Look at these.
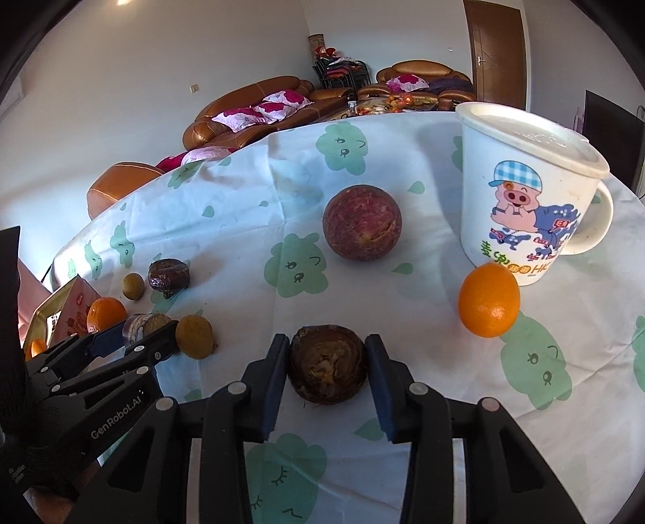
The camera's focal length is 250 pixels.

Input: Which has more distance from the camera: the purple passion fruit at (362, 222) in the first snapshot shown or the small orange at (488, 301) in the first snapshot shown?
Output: the purple passion fruit
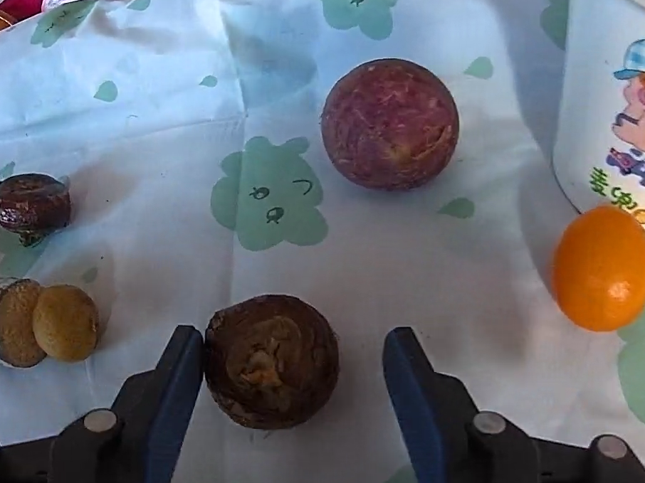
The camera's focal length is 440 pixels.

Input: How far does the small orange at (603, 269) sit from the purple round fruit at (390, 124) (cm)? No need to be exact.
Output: approx. 8 centimeters
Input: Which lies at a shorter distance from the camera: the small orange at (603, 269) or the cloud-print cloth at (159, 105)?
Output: the small orange
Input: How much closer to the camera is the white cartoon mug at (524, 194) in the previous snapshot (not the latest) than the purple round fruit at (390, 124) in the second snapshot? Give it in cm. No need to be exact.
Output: 6 centimeters
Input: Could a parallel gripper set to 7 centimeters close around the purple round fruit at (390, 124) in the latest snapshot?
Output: yes
